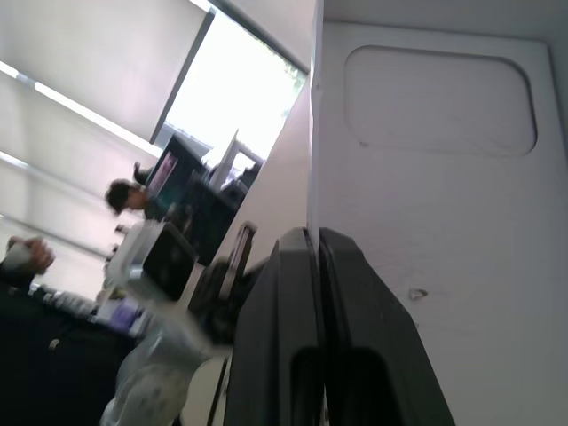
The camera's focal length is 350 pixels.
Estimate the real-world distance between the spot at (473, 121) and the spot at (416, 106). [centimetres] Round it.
3 cm
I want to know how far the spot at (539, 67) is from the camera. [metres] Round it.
0.17 m
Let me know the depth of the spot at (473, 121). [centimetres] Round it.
16 cm
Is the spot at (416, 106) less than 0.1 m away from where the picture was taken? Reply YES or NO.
NO
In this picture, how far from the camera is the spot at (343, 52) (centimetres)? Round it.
16 cm
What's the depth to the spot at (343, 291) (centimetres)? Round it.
7 cm
